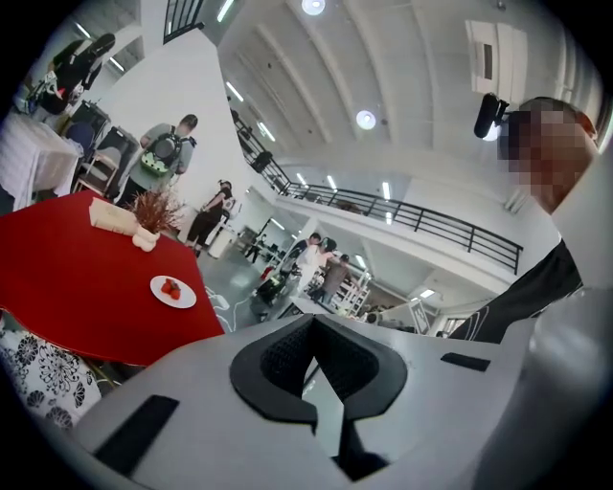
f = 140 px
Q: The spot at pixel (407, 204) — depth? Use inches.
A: Around 123.2 inches
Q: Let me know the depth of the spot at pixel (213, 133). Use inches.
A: Around 89.5 inches
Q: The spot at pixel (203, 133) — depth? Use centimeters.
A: Around 213.2 centimeters
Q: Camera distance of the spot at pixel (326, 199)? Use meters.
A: Around 4.742 meters
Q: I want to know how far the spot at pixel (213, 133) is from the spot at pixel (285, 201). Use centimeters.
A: Around 316.8 centimeters
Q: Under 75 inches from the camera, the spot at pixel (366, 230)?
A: Nope
